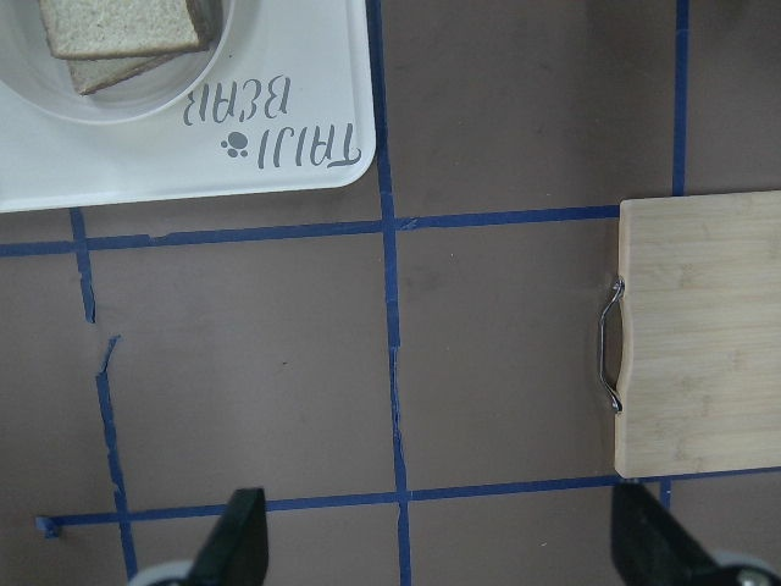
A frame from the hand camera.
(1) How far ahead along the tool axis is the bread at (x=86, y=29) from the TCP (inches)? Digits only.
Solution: 10.0
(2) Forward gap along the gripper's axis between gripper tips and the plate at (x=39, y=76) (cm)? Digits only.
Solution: 28.7
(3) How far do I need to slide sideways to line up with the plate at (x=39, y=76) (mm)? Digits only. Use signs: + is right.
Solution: -279
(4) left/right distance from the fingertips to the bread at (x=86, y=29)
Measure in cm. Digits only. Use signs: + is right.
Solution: -22.5
